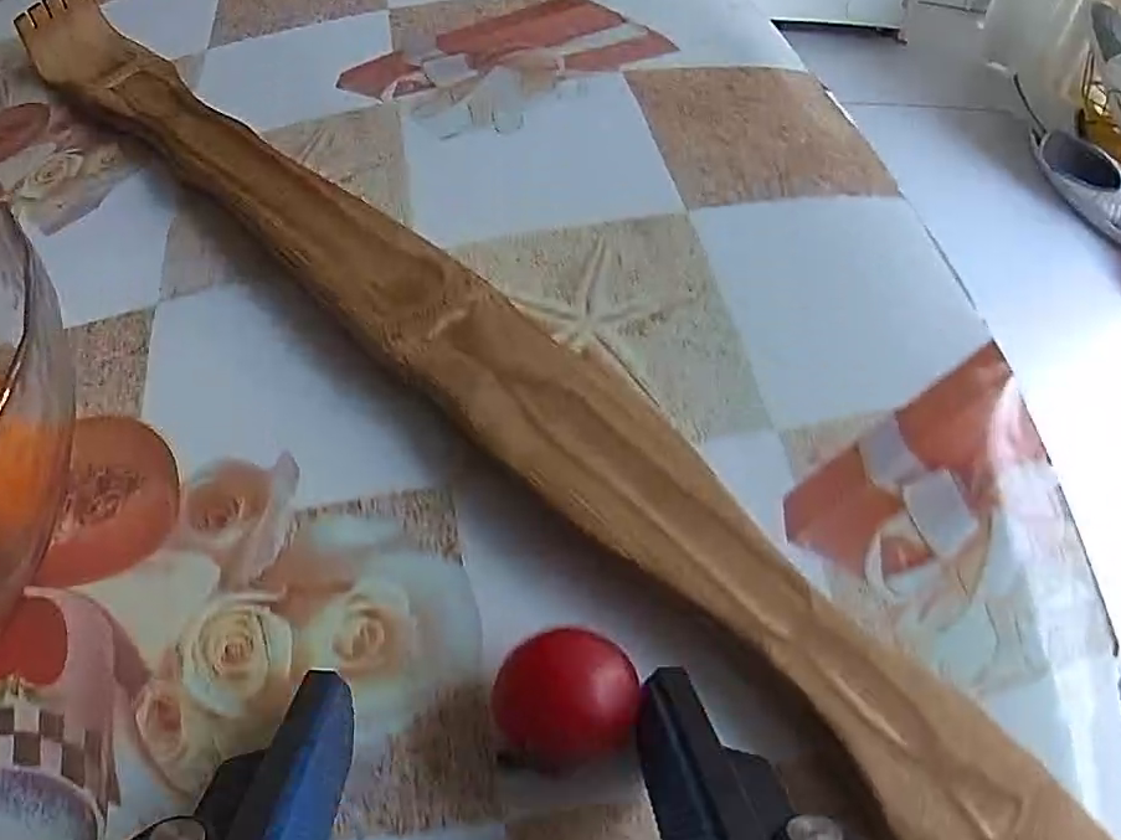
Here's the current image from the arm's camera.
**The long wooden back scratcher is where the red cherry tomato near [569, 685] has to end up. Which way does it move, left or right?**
right

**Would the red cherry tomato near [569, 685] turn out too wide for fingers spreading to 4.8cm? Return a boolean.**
false

